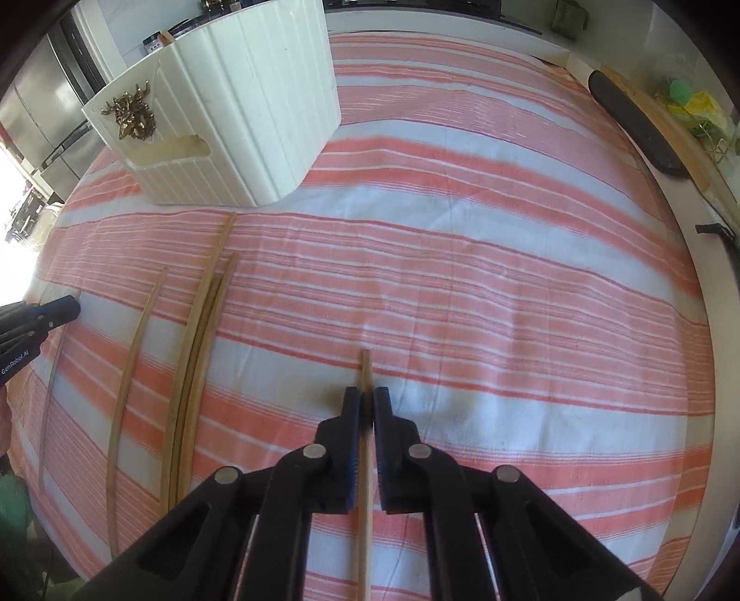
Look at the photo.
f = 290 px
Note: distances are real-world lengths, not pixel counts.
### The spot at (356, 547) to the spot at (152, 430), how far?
Somewhere around 0.129 meters.

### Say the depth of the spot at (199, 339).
0.138 meters or so.

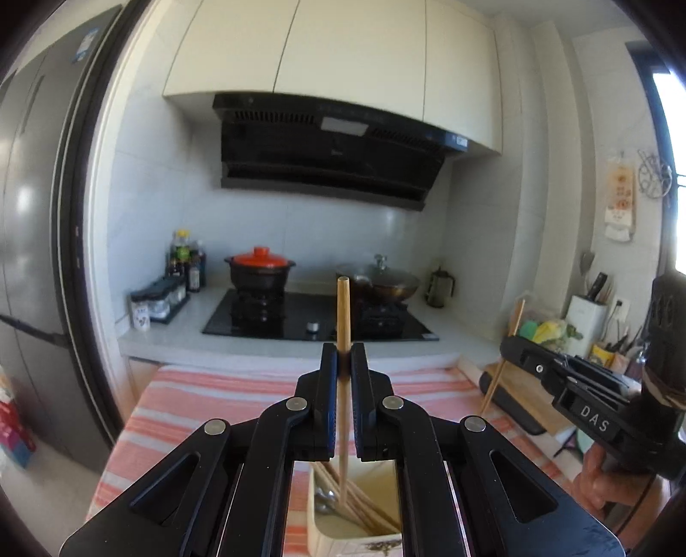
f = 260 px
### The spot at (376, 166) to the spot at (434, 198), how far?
Somewhere around 0.412 meters.

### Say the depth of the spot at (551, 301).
0.785 meters or so.

